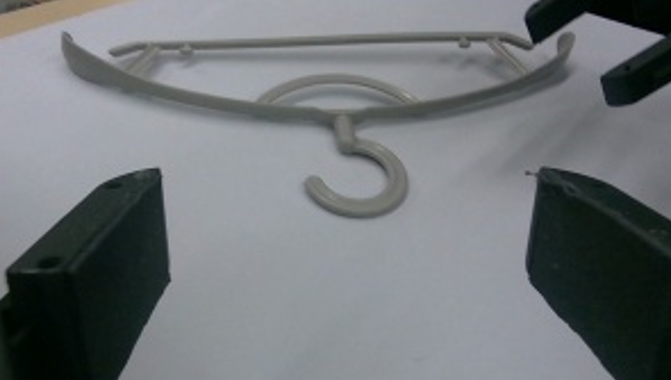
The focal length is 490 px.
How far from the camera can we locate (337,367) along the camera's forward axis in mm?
218

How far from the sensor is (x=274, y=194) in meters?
0.289

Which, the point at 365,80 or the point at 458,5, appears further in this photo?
the point at 458,5

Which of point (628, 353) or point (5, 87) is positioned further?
point (5, 87)

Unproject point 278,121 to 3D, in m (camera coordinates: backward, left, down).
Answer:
(-0.340, 0.040, -0.048)

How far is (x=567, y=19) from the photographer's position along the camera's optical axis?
0.987 feet

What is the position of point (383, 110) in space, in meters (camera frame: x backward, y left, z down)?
(-0.347, -0.033, -0.056)

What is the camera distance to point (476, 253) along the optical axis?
0.273m

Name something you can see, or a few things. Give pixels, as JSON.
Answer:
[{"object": "hanger", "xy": [342, 121]}]

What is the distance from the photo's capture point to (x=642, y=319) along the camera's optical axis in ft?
0.246

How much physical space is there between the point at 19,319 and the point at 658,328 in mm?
87

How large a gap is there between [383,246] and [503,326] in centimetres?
7.0

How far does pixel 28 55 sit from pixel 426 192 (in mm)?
327

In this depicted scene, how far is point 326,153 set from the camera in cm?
32.0

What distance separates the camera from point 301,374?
0.213m

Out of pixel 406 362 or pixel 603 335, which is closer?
pixel 603 335

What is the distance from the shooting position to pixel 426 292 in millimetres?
251

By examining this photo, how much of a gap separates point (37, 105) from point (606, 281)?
1.175 feet
